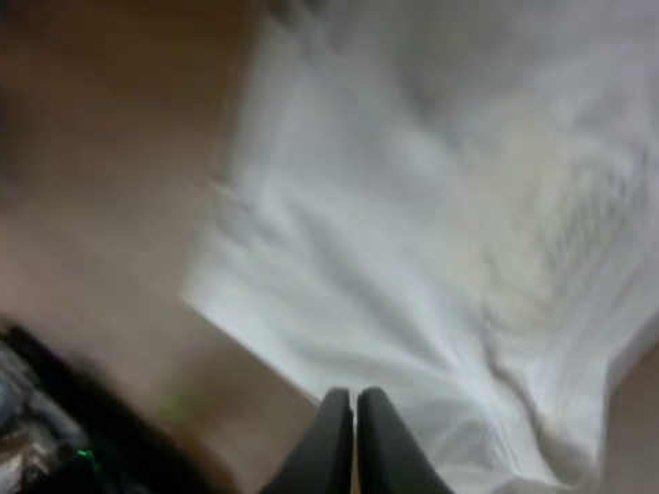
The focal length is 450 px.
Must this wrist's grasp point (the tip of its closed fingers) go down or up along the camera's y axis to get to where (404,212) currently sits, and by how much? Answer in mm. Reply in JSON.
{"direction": "up", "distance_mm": 51}

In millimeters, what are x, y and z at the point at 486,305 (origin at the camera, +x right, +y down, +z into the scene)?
(72, 27, 199)

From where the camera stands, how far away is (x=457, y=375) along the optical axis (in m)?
0.21

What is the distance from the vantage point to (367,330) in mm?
237

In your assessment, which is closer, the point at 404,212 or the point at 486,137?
the point at 486,137

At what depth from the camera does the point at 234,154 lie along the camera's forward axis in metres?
0.26

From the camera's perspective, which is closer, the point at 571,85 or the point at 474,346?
the point at 571,85

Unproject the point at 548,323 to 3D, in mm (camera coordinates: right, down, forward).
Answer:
(95, 33, 186)

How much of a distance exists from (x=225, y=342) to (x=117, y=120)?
0.17 m

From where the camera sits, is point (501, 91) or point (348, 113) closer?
point (501, 91)

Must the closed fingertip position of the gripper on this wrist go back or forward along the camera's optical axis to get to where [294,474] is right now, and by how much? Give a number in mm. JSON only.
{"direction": "back", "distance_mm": 36}

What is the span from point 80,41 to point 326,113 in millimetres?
208

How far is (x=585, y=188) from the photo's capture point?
169 millimetres

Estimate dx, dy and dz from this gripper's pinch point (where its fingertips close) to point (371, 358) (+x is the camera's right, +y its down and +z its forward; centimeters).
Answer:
(1.8, 2.6, 14.5)

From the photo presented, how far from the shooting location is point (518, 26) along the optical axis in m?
0.17

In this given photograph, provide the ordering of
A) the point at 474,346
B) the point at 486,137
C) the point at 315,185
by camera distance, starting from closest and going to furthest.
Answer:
1. the point at 486,137
2. the point at 474,346
3. the point at 315,185

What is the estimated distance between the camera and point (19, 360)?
1.444 ft

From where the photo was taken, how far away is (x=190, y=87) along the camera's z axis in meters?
0.27

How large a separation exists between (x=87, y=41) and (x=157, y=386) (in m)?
0.25

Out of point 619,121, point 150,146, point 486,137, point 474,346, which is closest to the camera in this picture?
point 619,121

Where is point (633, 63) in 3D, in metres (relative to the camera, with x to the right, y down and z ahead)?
(0.109, -0.066, 0.153)

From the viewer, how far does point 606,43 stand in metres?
0.16

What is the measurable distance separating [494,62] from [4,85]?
395 mm

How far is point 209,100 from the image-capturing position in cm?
26.3

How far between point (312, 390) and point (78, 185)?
0.24m

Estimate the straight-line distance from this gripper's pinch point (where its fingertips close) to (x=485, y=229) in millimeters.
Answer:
124

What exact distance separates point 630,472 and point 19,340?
1.700 ft
